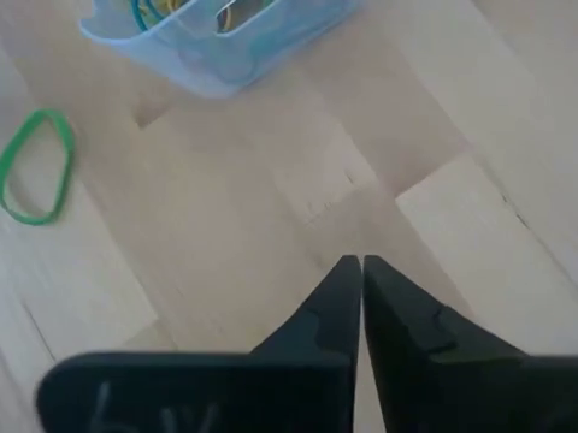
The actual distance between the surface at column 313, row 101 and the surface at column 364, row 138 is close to 3.4 cm.
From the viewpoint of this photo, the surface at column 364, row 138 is 20.1 cm away.
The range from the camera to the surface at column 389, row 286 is 8.4 cm.
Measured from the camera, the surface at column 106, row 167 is 23.3 cm away.
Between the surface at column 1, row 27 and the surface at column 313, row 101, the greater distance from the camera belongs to the surface at column 1, row 27.
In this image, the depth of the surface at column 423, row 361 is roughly 6.0 cm.
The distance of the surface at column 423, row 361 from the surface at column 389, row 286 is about 2.5 cm.
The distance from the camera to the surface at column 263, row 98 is 21.5 cm.
